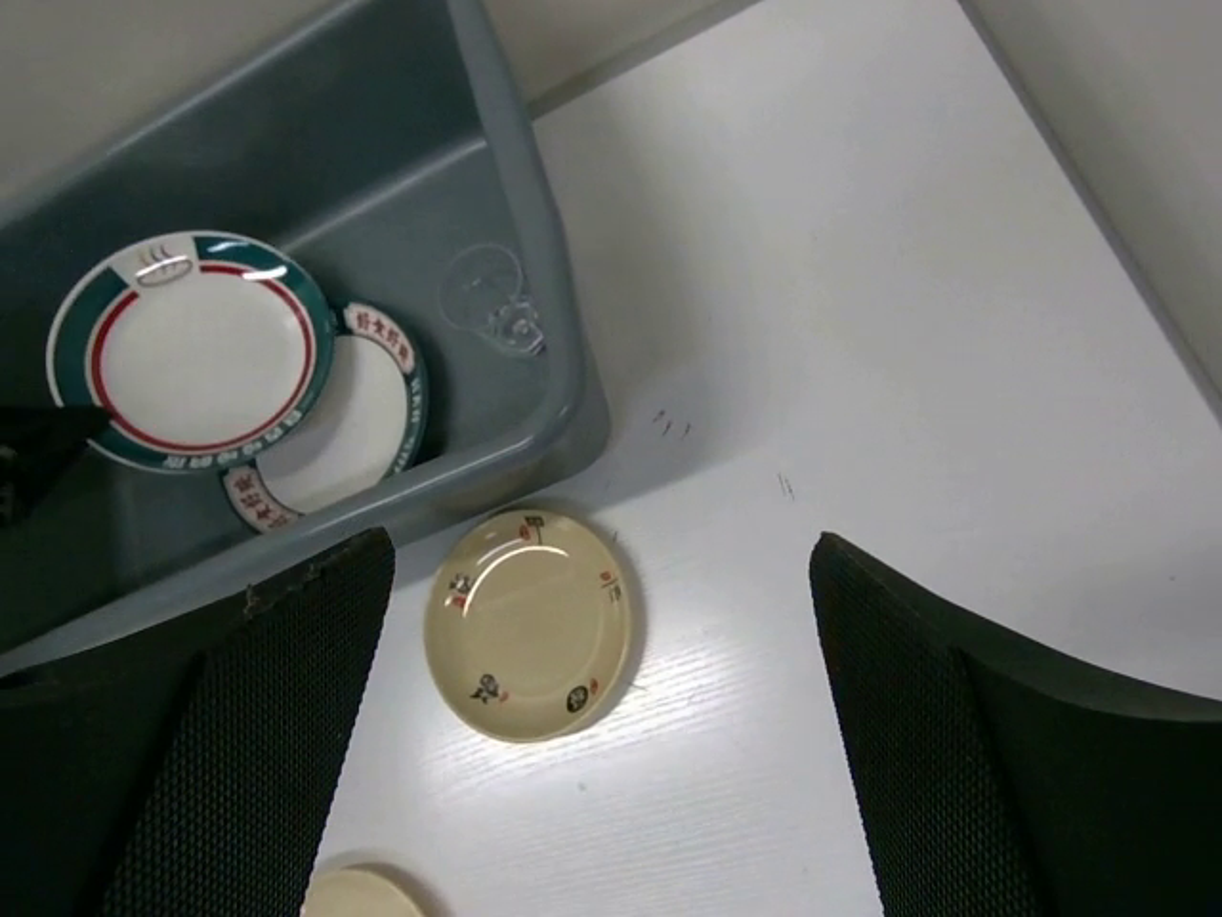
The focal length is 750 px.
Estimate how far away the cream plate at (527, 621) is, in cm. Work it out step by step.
Actual span ~ 15.0 cm
Opposite edges: (528, 511), (528, 740)
Apparent span = 740 - 511 = 229 px
Depth = focal length * actual span / apparent span = 750 * 15.0 / 229 = 49.1 cm
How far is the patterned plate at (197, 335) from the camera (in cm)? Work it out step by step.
Actual span ~ 20.0 cm
Opposite edges: (46, 351), (331, 351)
Apparent span = 331 - 46 = 285 px
Depth = focal length * actual span / apparent span = 750 * 20.0 / 285 = 52.6 cm
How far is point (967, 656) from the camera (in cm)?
8.5
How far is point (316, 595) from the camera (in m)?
0.11
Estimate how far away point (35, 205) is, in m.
0.57
